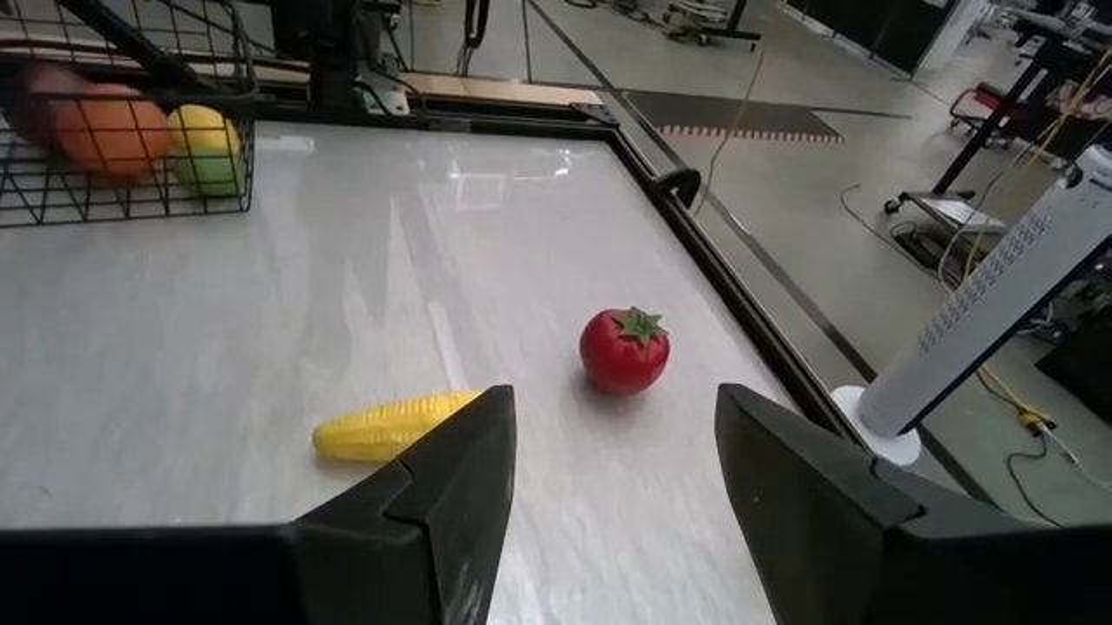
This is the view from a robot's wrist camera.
Prompt: To line the tomato at <626, 348> up vertically with the corn cob in the picture, must the tomato at <626, 348> slide to the left?
Response: yes

Prompt: Reading the scene right to left like a line of text, which comes first, the tomato at <626, 348> or the corn cob?
Response: the tomato

